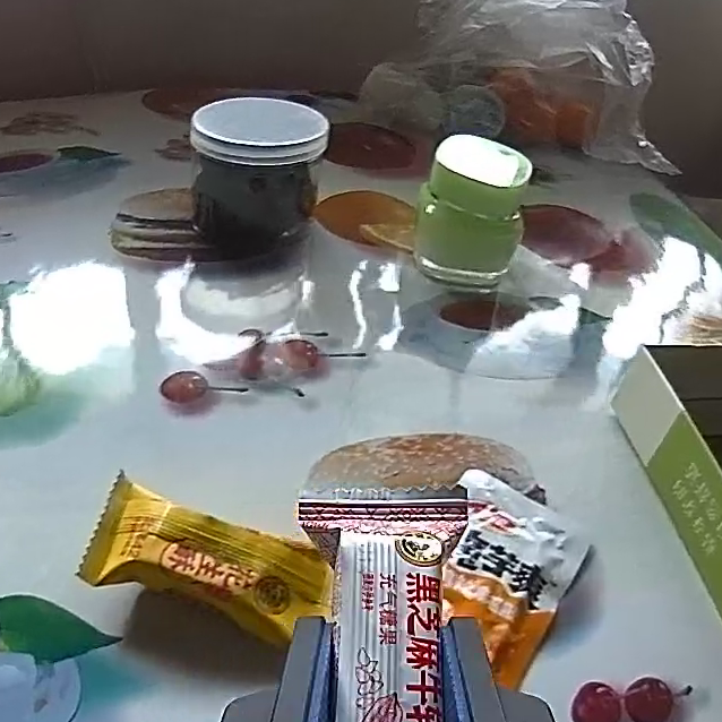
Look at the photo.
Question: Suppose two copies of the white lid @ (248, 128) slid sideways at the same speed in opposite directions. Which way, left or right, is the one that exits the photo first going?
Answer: left

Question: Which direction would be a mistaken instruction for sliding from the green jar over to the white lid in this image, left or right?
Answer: right

